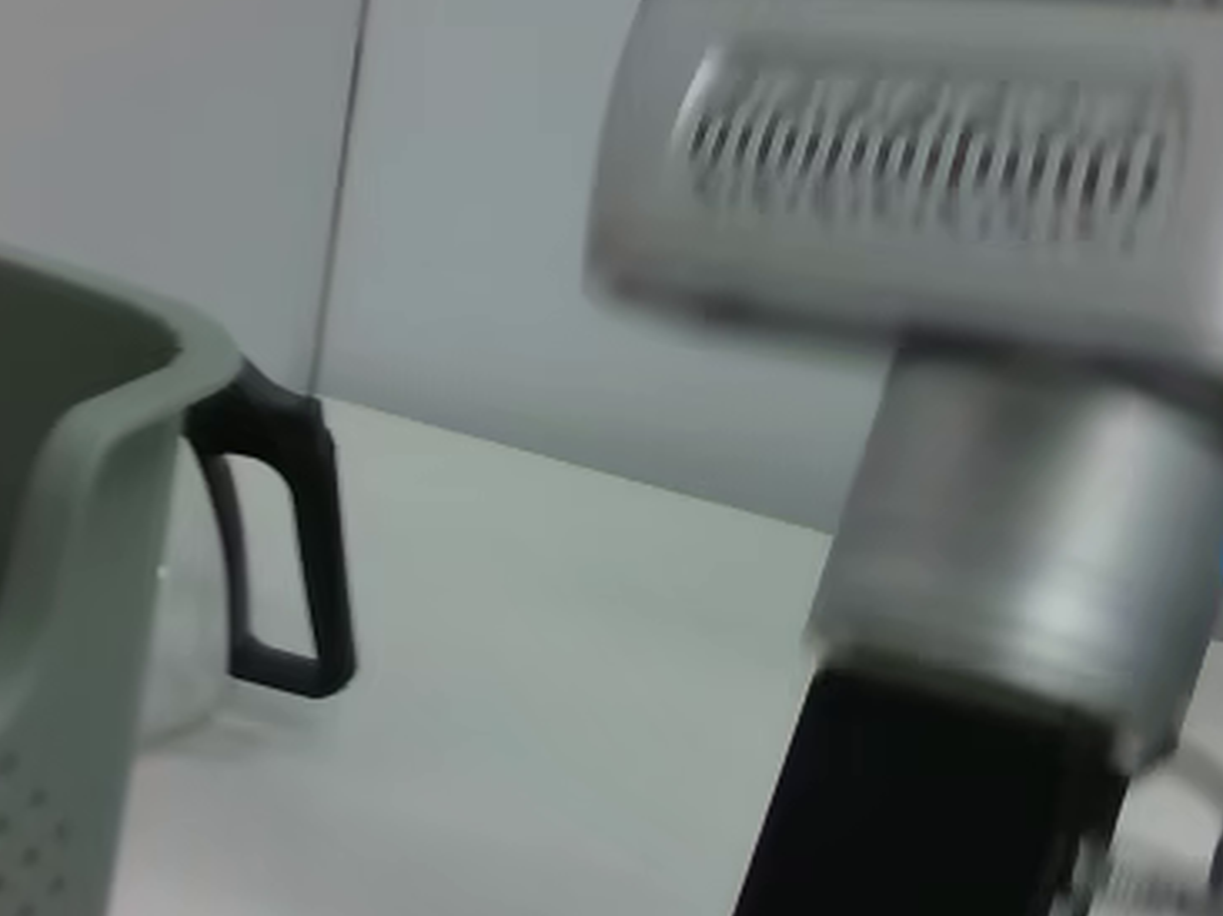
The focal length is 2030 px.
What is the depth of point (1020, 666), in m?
0.286
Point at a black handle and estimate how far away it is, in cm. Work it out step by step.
Location: (258, 422)
Edges: (244, 366), (310, 698)
Size in pixels = √((310 - 244)² + (698 - 366)²) = 338 px
Real size ≈ 10.7 cm
Distance from the camera = focal length · real size / size in pixels = 2030 · 10.7 / 338 = 64.3 cm
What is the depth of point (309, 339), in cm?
100.2
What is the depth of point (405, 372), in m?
0.998
